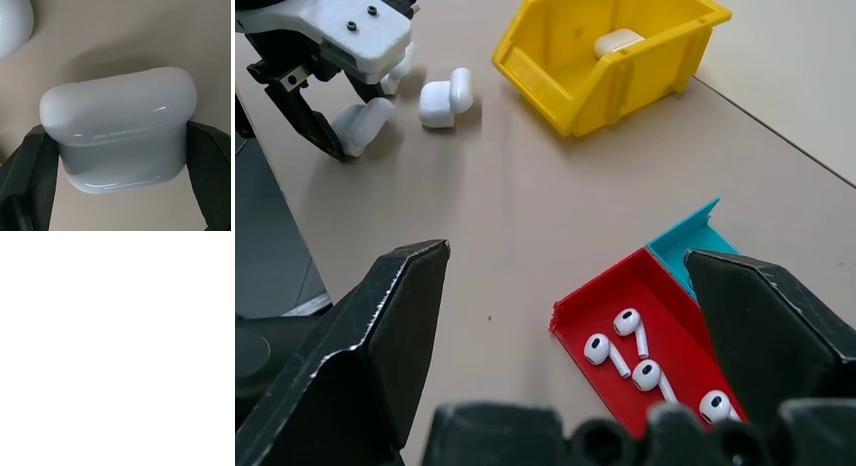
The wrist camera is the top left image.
(1) How wide is the white case near <119, 131> where the fingers would close on it? Roughly is fine.
Solution: Approx. 2 inches
